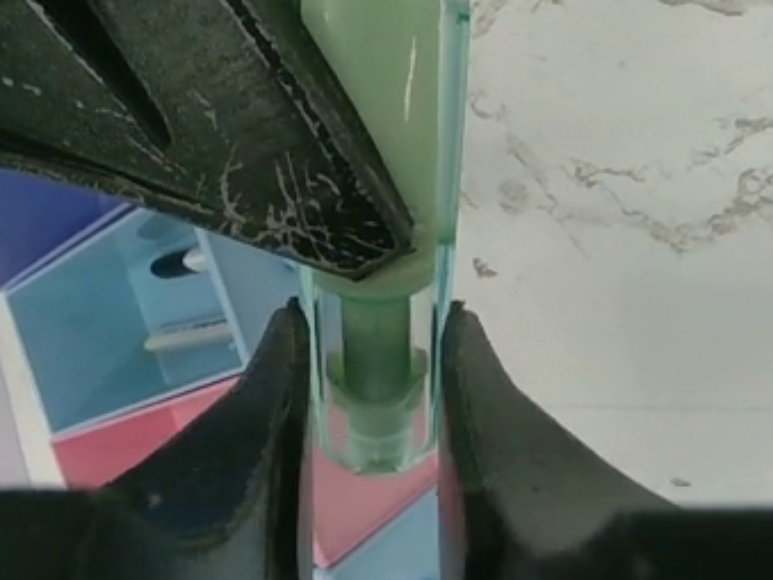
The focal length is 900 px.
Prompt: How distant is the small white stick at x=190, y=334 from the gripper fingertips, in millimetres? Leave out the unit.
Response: 324

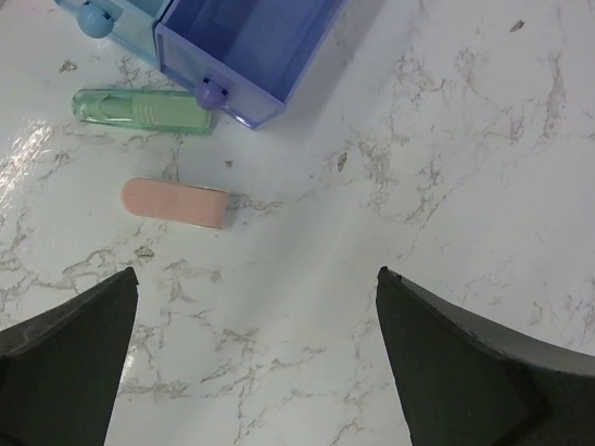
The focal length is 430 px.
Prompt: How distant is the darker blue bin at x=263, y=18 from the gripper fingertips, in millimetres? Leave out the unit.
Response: 208

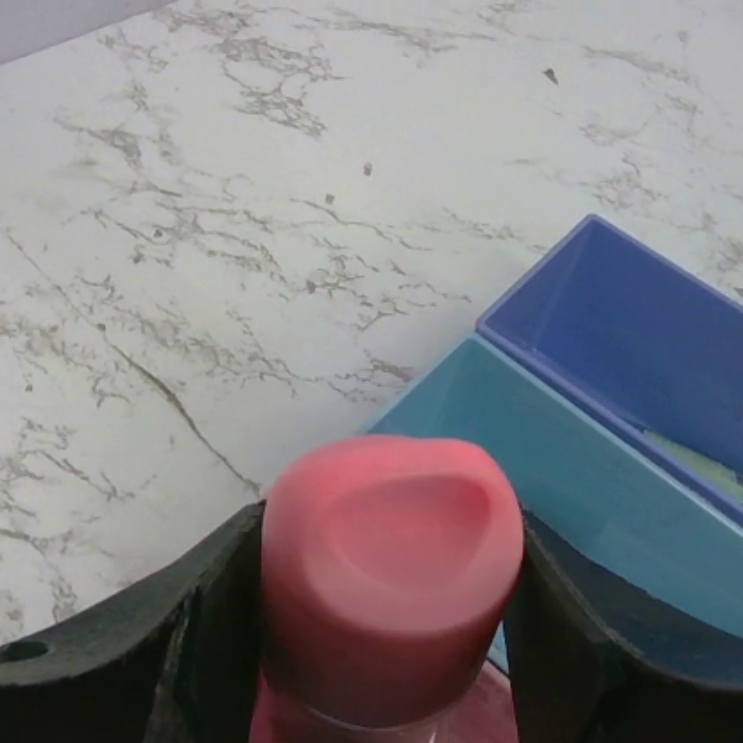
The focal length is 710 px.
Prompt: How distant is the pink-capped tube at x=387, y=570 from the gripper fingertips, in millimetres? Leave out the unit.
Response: 45

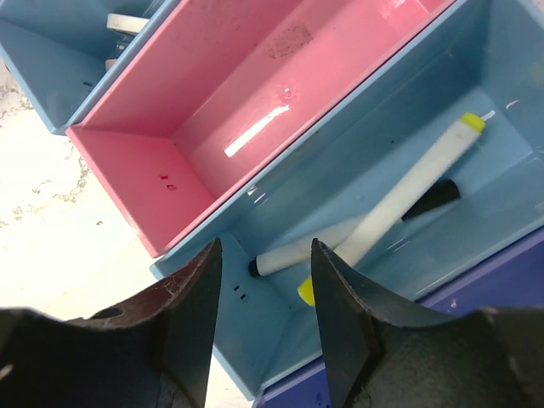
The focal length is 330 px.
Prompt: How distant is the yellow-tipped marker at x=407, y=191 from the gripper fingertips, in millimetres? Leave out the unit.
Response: 79

